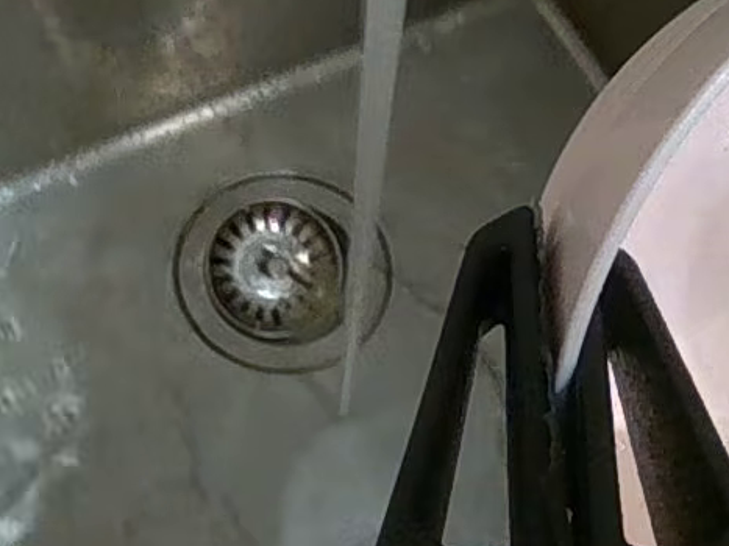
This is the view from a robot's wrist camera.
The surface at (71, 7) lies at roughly 0.468 metres from the camera.
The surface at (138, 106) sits 0.556 metres from the camera.
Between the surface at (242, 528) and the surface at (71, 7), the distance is 0.265 metres.
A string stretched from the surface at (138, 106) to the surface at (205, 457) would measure 0.191 metres.
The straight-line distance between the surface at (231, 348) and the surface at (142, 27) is 0.171 metres.
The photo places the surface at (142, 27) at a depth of 0.503 metres.
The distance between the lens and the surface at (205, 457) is 0.532 metres.
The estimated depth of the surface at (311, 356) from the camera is 0.557 metres.
